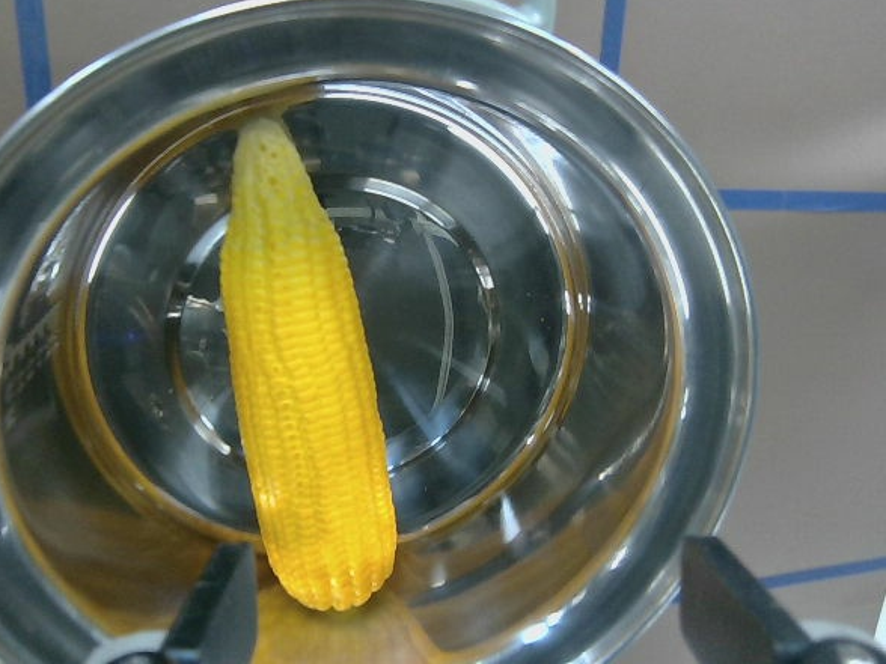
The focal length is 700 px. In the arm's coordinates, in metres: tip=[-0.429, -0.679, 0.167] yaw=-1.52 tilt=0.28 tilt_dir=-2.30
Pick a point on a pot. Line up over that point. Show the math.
Pot: pixel (552, 280)
Spot straight below the gripper: (370, 347)
Gap right in the image ~ 0.070 m
Gap up in the image ~ 0.031 m
Image right, in the arm's axes = (cos(yaw), sin(yaw)) = (cos(-1.52), sin(-1.52)) = (0.051, -0.999)
Image up, in the arm's axes = (-sin(yaw), cos(yaw)) = (0.999, 0.051)
Move = gap right * image right + gap up * image up = 0.070 * (0.051, -0.999) + 0.031 * (0.999, 0.051) = (0.035, -0.068) m
New position = tip + move = (-0.429, -0.679) + (0.035, -0.068) = (-0.394, -0.747) m
Length of the move = sqrt(0.035**2 + (-0.068)**2) = 0.076 m
Lined up before the move (within 0.02 m)? 0.076 >= 0.02, so no
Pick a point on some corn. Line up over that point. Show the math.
Corn: pixel (311, 431)
Spot straight below the gripper: (370, 347)
Gap right in the image ~ -0.028 m
Gap up in the image ~ -0.005 m
Image right, in the arm's axes = (cos(yaw), sin(yaw)) = (cos(-1.52), sin(-1.52)) = (0.051, -0.999)
Image up, in the arm's axes = (-sin(yaw), cos(yaw)) = (0.999, 0.051)
Move = gap right * image right + gap up * image up = -0.028 * (0.051, -0.999) + (-0.005) * (0.999, 0.051) = (-0.006, 0.028) m
New position = tip + move = (-0.429, -0.679) + (-0.006, 0.028) = (-0.435, -0.651) m
Length of the move = sqrt((-0.006)**2 + 0.028**2) = 0.029 m
Lined up before the move (within 0.02 m)? 0.029 >= 0.02, so no
